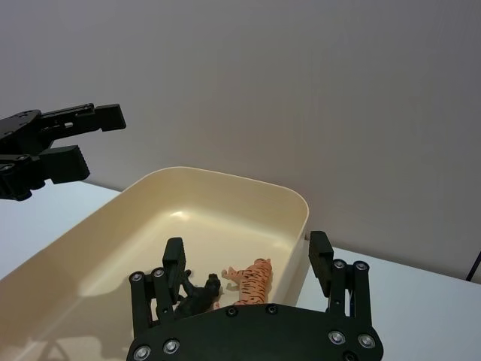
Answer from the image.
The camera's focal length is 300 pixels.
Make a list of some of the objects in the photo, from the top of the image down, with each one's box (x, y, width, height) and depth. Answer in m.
1. beige plastic bin: [0, 167, 308, 194]; 0.343 m
2. orange tiger figurine: [221, 259, 51, 46]; 0.323 m
3. black animal figurine: [174, 270, 47, 49]; 0.333 m

